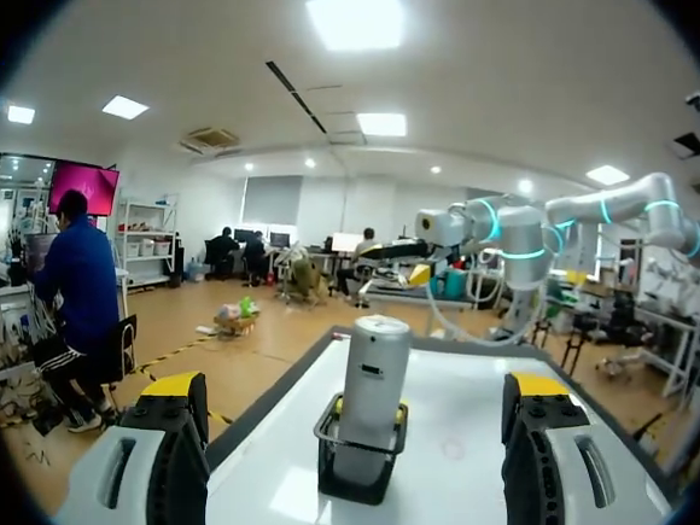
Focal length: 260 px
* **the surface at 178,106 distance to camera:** 2.22 m.
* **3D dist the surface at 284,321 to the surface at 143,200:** 3.38 m.
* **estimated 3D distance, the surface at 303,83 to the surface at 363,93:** 0.65 m.
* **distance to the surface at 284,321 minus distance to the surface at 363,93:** 0.74 m.
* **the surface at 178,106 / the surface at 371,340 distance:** 3.62 m.
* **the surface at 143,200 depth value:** 3.31 m.
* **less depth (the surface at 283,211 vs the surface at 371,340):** The surface at 371,340.
